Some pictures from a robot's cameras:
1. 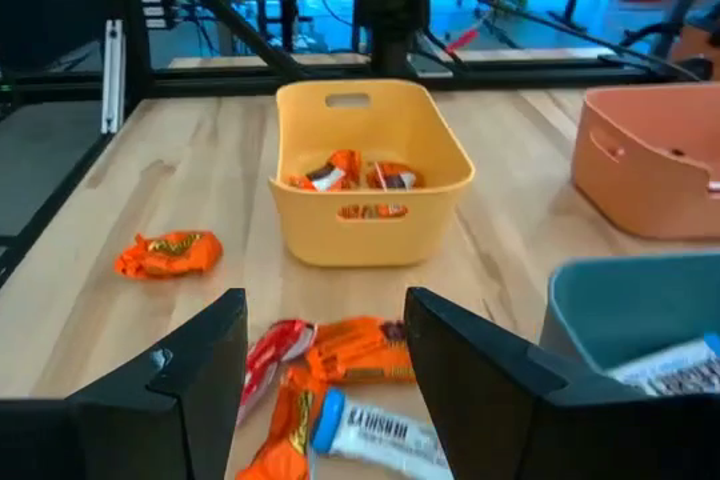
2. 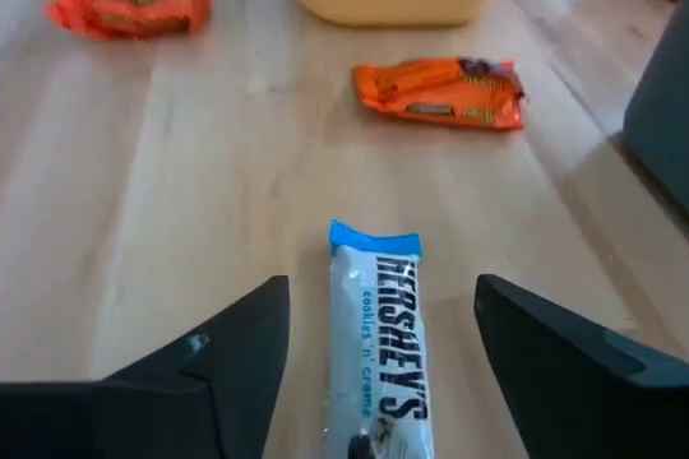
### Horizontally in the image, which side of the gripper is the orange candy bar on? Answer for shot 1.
left

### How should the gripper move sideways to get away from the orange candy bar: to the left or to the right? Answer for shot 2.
left

